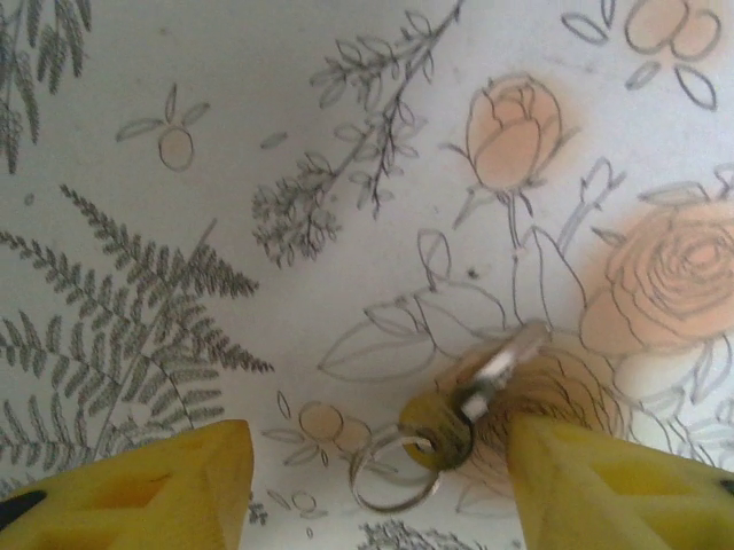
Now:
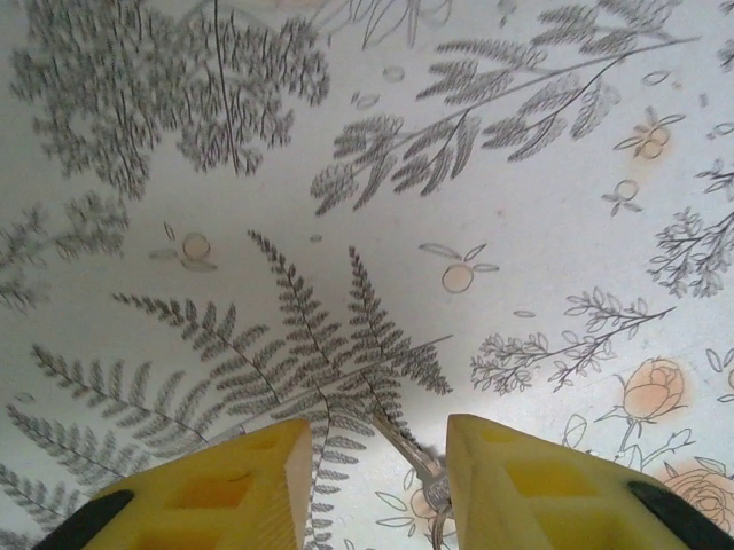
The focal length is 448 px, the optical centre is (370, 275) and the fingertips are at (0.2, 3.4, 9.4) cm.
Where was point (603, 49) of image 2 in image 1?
out of view
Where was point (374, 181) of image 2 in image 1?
[27, 98]
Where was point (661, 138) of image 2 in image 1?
out of view
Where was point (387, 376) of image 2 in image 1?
[186, 305]
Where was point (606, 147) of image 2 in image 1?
out of view
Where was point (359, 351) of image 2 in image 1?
[145, 293]
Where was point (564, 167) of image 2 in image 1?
out of view
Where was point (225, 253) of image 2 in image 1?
out of view
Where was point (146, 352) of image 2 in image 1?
out of view
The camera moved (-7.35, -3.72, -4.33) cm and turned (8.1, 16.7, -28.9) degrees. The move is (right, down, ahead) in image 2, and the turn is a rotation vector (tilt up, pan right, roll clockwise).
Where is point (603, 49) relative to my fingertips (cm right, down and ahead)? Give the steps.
Match in image 1: out of view, so can't triangulate
Depth ≈ 11.9 cm
Right of the camera = (x − centre x) × depth / focal length = (603 − 370) × 11.9 / 448 = 6.2 cm
Down from the camera = (y − centre y) × depth / focal length = (49 − 275) × 11.9 / 448 = -6.0 cm
Offset = (right, down, depth) − fingertips = (6.2, -6.0, 11.9) − (0.2, 3.4, 9.4) = (6.0, -9.4, 2.5) cm
Between the fingers? no
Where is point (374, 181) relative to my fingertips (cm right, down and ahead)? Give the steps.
Match in image 1: (27, 98)
Lens distortion: small
Corrected for the turn = (27, 98) rotated by (-8.1, -16.7, 28.9) degrees = (-37, -74)
Parallax in x = -37 − 374 = -411 px
Pixels from centre = -37 − 370 = -407 px
Depth = (focal length × move right − pixels from centre × move ahead) / parallax = (448 × (-7.35) − (-407) × (-4.33)) / (-411) = (-3292.8 − 1762.31) / (-411) = -5055.11 / (-411) = 12.3 cm
Right of the camera = (x − centre x) × depth / focal length = (374 − 370) × 12.3 / 448 = 0.1 cm
Down from the camera = (y − centre y) × depth / focal length = (181 − 275) × 12.3 / 448 = -2.6 cm
Offset = (right, down, depth) − fingertips = (0.1, -2.6, 12.3) − (0.2, 3.4, 9.4) = (-0.1, -6.0, 2.9) cm
Between the fingers? no
